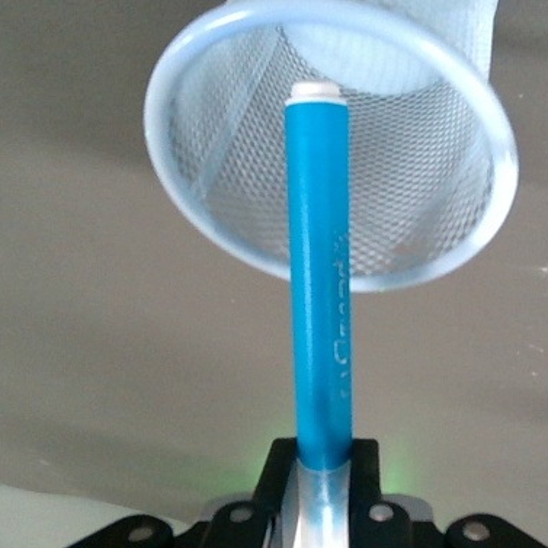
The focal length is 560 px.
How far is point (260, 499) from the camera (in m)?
0.128
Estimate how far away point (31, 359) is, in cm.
49.4
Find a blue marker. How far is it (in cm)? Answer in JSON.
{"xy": [314, 111], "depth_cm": 12.6}
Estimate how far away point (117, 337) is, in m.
0.434
